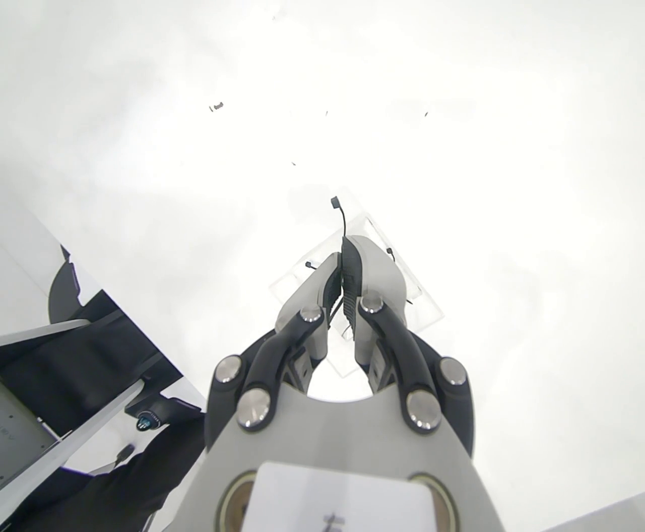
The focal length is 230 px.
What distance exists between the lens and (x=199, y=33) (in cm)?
17.5

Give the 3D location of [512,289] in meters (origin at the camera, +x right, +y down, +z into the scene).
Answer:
(0.143, 0.035, 0.188)

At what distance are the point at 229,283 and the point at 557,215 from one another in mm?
283

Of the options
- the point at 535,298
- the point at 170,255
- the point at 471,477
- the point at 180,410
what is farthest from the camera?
the point at 180,410

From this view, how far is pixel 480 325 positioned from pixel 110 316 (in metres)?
0.763

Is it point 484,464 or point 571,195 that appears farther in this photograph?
point 484,464

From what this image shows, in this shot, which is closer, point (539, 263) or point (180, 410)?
point (539, 263)

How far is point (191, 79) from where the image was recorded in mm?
182

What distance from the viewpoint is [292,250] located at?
201mm

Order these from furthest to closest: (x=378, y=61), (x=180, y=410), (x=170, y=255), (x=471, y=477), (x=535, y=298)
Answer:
(x=180, y=410) > (x=170, y=255) > (x=535, y=298) > (x=378, y=61) > (x=471, y=477)

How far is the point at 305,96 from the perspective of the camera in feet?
0.578

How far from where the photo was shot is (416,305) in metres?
0.199

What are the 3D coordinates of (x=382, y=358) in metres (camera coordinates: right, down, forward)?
(0.014, 0.038, 0.077)

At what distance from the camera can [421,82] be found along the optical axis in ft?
0.546

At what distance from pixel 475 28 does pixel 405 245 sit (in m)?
0.160

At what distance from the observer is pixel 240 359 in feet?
0.241

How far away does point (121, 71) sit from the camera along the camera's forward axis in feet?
0.608

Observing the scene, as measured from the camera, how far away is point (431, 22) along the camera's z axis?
0.159 m

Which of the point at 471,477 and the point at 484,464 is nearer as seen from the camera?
the point at 471,477

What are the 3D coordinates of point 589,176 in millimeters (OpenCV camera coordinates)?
(184, -54, 167)

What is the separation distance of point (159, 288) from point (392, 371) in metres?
0.246

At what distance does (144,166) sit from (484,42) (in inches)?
11.29

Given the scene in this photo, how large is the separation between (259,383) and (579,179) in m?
0.243
